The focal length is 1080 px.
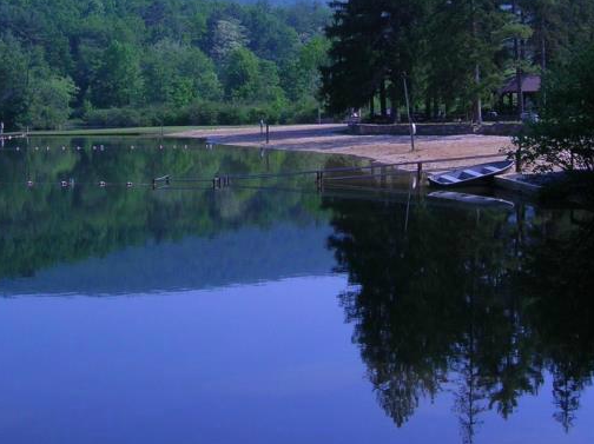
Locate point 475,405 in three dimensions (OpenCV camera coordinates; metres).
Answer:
(2.14, 2.20, 13.22)

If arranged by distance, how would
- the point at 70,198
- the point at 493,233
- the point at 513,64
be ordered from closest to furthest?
1. the point at 493,233
2. the point at 70,198
3. the point at 513,64

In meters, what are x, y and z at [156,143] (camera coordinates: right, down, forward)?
(-9.22, -5.17, 70.59)

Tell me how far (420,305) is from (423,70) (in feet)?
131

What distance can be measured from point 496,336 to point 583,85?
14094mm

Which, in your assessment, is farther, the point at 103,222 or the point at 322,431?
the point at 103,222

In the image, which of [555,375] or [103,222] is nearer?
[555,375]

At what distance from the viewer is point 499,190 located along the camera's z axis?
116 ft

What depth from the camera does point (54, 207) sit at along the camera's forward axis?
113ft

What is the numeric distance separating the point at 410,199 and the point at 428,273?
42.2 ft

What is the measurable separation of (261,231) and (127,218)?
4921 mm

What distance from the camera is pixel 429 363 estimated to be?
1506cm

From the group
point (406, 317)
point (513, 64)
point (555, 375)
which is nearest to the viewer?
point (555, 375)

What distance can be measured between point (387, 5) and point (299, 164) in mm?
13156

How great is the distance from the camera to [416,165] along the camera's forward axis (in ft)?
150

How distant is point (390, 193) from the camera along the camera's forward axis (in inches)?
1427

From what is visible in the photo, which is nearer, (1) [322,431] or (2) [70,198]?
(1) [322,431]

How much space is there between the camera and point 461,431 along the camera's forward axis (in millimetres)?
12319

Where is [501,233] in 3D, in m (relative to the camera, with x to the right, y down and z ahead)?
(4.99, 0.28, 26.64)

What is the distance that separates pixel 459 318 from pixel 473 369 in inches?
116

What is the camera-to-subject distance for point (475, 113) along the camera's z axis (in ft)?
177

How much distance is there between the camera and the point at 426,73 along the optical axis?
57.3 meters

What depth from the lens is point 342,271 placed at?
74.4 feet
